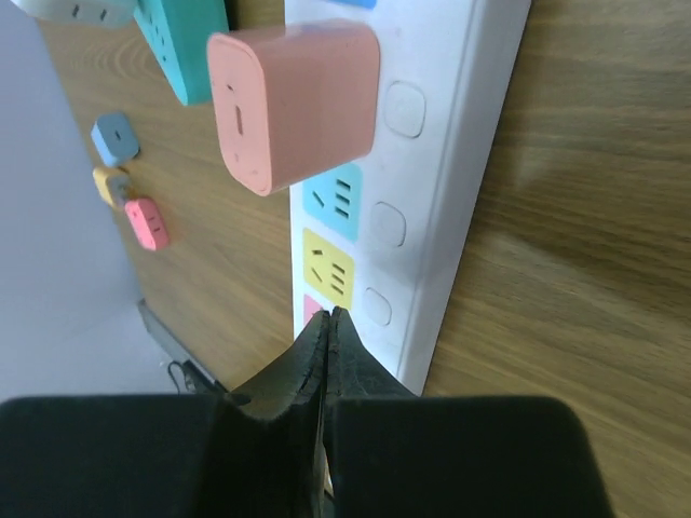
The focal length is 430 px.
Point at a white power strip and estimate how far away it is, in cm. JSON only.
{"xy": [380, 223], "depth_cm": 16.1}
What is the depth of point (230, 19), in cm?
22.6
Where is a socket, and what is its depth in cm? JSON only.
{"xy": [332, 194], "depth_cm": 17.5}
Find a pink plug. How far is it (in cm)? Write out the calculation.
Location: (143, 213)
Opposite edges: (136, 200), (159, 249)
Apparent size = √((159 − 136)² + (249 − 200)²) = 54 px
Physical size ≈ 5.7 cm
Depth = focal length × physical size / apparent size = 430 × 5.7 / 54 = 45.4 cm
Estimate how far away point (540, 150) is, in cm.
13.9
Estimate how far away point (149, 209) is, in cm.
44.8
